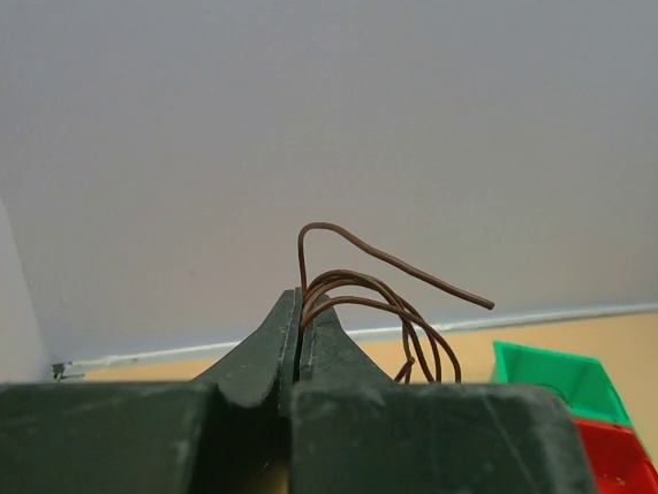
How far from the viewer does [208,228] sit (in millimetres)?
616

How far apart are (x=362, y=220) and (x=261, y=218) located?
0.487ft

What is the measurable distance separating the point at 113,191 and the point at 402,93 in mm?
392

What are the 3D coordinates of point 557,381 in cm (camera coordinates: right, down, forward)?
(31.7, 18.7, 62.4)

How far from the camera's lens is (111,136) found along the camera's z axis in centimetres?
53.3

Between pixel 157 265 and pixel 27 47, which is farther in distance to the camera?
pixel 157 265

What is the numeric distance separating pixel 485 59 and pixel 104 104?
48.1 centimetres

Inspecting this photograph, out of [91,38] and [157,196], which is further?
[157,196]

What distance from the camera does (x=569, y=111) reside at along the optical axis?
66.1 cm

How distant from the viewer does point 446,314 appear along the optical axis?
0.792m

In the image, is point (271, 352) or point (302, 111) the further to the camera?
point (302, 111)

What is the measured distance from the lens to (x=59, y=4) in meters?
0.461

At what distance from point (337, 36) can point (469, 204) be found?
1.048 ft

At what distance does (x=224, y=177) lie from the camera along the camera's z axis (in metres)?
0.588

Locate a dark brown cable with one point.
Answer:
(382,289)

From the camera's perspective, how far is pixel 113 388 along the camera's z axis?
0.114ft

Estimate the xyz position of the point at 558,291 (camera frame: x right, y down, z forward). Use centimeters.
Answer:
(42.3, 8.3, 83.1)

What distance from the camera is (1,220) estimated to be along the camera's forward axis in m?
0.529
